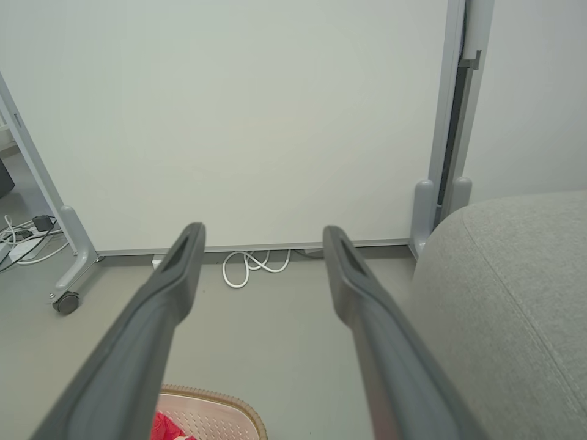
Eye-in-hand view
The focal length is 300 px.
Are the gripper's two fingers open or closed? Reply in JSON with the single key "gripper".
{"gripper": "open"}
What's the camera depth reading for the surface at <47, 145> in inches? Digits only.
27.3
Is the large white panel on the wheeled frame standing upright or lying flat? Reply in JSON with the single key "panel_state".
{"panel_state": "upright"}
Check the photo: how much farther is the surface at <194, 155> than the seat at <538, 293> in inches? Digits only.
16.6
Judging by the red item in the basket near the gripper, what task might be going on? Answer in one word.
Tidying
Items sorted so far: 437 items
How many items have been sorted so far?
So far, 437 items have been sorted.
